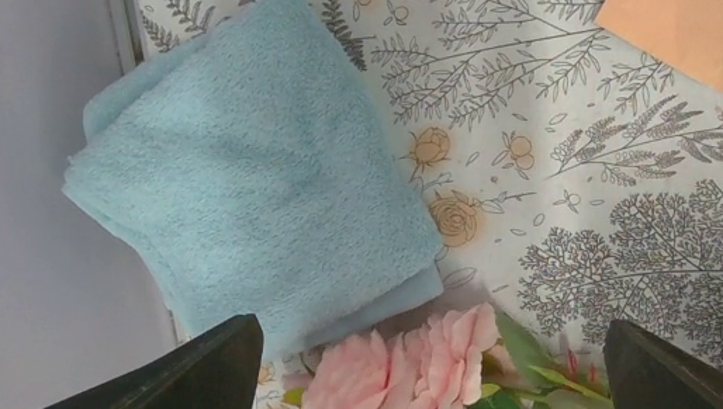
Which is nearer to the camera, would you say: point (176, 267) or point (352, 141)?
point (352, 141)

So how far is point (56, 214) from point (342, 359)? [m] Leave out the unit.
0.181

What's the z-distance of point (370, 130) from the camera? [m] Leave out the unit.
0.290

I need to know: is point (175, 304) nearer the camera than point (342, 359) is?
No

